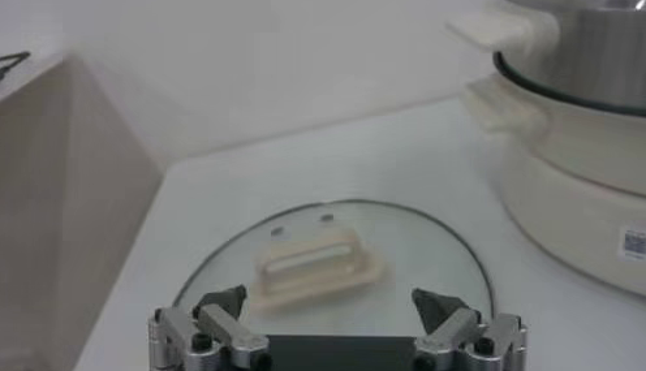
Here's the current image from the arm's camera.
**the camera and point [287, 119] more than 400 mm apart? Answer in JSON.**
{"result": true}

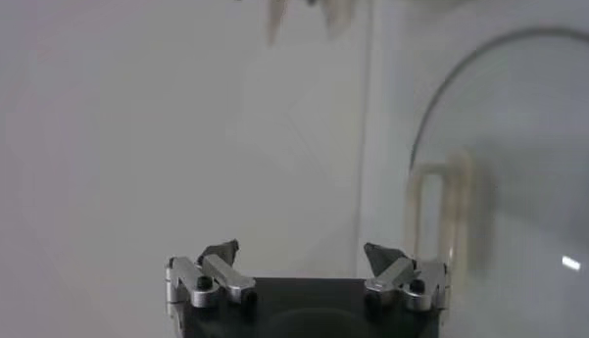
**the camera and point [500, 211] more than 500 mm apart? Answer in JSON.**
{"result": false}

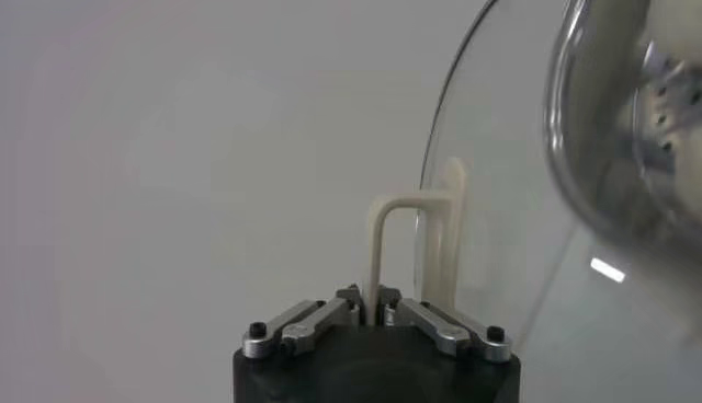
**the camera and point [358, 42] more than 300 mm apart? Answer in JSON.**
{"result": true}

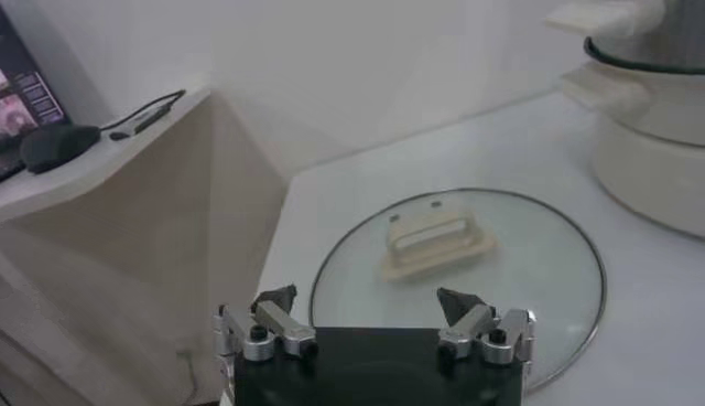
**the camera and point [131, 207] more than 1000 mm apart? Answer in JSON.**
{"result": false}

